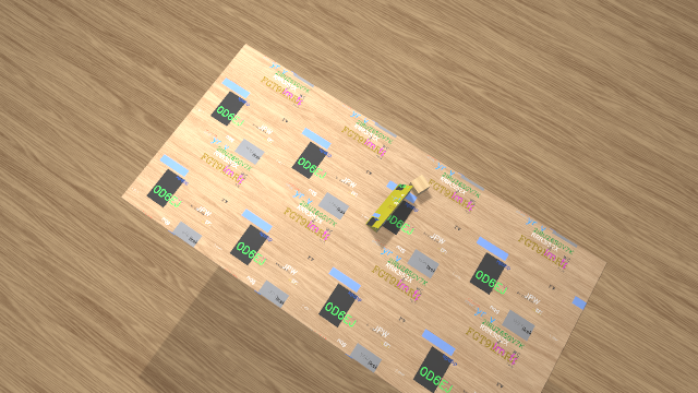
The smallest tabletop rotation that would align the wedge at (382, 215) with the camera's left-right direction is 50°.
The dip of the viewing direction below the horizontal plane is 76°.
